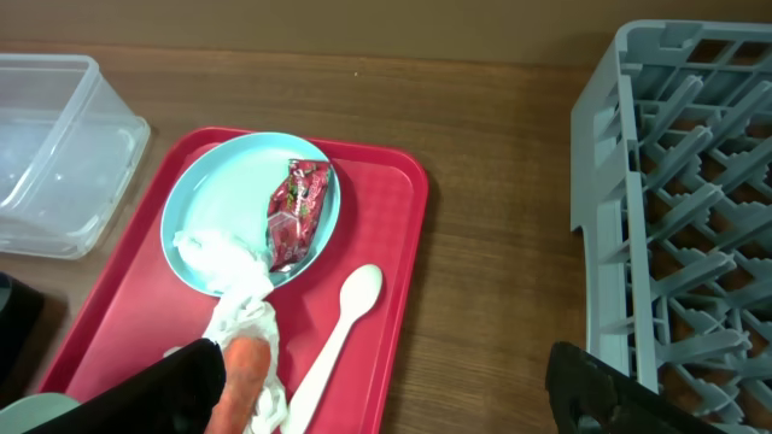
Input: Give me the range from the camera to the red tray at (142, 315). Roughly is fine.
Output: 37 cm
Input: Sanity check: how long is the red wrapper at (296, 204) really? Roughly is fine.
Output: 12 cm
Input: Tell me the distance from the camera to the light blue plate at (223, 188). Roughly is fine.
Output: 42 cm
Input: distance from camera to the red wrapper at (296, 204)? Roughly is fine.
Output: 39 cm
